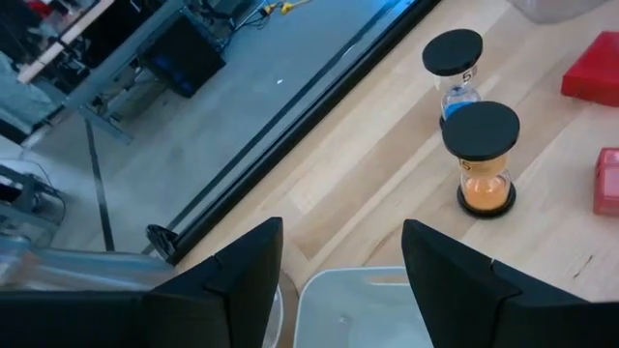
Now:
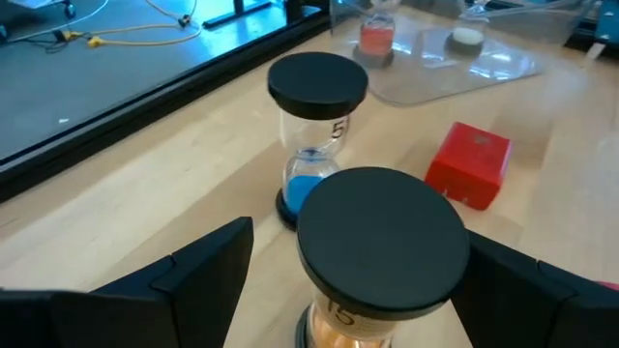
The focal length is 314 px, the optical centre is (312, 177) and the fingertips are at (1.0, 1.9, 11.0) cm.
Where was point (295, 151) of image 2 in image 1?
[446, 91]
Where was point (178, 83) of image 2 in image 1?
[371, 51]
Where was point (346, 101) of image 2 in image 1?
[467, 62]
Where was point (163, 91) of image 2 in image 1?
[363, 59]
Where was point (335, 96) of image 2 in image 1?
[459, 61]
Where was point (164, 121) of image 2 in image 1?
[366, 79]
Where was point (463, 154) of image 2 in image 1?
[598, 64]
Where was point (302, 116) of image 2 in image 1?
[442, 75]
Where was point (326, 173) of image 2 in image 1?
[468, 100]
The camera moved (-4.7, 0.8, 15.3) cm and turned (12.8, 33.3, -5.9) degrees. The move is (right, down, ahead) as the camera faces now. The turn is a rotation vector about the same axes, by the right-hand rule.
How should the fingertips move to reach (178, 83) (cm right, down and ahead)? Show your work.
Same point in image 1: (371, 51)
Lens distortion: small
Without the rotation = (371, 51) rotated by (-12.8, -33.3, 5.9) degrees = (192, 121)
Shift in y = 121 - 83 = 38 px
Pixels from centre = 121 - 177 = -56 px
Depth = (focal length · move down - pixels from centre · move ahead) / shift = (314 · 0.8 - (-56) · 15.3) / 38 = (251.2 - (-856.8)) / 38 = 1108 / 38 = 29.2 cm
Right of the camera ≈ -12.6 cm
Down from the camera ≈ -8.8 cm
Offset = (right, down, depth) - fingertips = (-12.6, -8.8, 29.2) - (1.0, 1.9, 11.0) = (-13.6, -10.7, 18.2) cm
Between the fingers? no
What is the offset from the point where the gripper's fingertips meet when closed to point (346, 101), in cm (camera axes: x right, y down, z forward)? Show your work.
Same point in image 1: (467, 62)
Lens distortion: small
Without the rotation = (467, 62) rotated by (-12.8, -33.3, 5.9) degrees = (276, 151)
Shift in x = 276 - 346 = -70 px
Pixels from centre = 276 - 312 = -36 px
Depth = (focal length · move right - pixels from centre · move ahead) / shift = (314 · (-4.7) - (-36) · 15.3) / (-70) = (-1475.8 - (-550.8)) / (-70) = -925 / (-70) = 13.2 cm
Right of the camera = (x - centre x) · depth / focal length = (346 - 312) · 13.2 / 314 = 1.4 cm
Down from the camera = (y - centre y) · depth / focal length = (101 - 177) · 13.2 / 314 = -3.2 cm
Offset = (right, down, depth) - fingertips = (1.4, -3.2, 13.2) - (1.0, 1.9, 11.0) = (0.4, -5.1, 2.2) cm
Between the fingers? no
